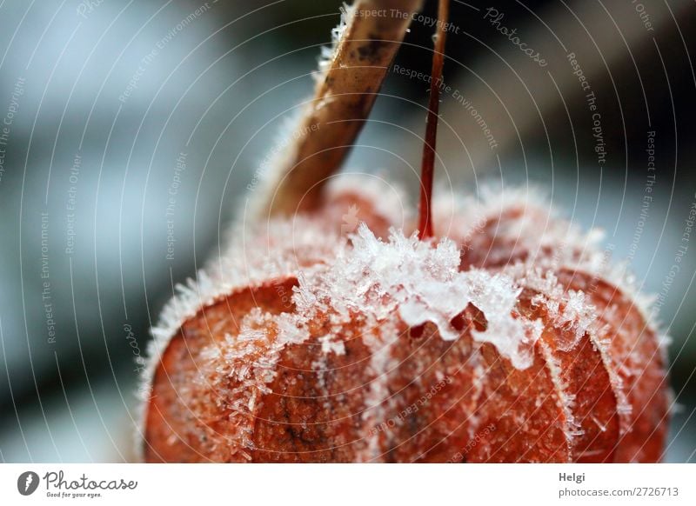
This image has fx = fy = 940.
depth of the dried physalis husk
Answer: approximately 70 millimetres
